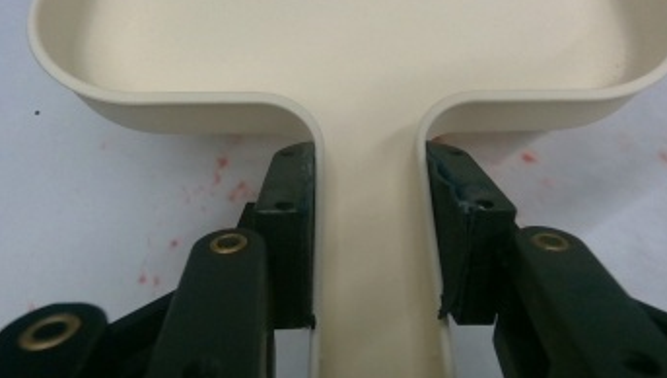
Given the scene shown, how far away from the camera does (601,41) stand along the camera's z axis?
0.386 ft

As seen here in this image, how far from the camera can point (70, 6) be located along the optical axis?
4.50 inches

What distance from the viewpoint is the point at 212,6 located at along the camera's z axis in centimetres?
12.6

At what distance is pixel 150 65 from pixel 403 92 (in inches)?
2.73

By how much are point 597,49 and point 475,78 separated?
3.6 cm

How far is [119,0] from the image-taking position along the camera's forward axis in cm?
12.8

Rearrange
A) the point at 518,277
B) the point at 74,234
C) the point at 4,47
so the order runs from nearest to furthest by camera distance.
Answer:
the point at 518,277 < the point at 74,234 < the point at 4,47

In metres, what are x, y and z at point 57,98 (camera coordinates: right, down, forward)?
(-0.116, -0.038, 0.181)

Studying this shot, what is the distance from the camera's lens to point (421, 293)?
91 millimetres

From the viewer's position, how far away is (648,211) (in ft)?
0.45

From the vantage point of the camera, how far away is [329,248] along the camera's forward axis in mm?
98

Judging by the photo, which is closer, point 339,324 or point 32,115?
point 339,324

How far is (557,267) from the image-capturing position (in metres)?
0.06

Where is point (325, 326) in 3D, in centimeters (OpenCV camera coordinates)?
(-0.2, 3.0, 9.2)

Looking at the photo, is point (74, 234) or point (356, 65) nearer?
point (356, 65)

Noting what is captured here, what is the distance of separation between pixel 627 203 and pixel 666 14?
0.199ft

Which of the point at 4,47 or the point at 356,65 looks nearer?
the point at 356,65

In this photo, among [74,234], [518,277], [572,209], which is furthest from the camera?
[74,234]

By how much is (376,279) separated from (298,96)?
2.05 inches

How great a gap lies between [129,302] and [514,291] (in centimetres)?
13.2

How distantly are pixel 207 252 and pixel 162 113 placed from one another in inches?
1.80

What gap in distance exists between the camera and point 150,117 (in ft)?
0.33

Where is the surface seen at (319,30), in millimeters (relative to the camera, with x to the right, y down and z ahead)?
(-4, -45, 123)
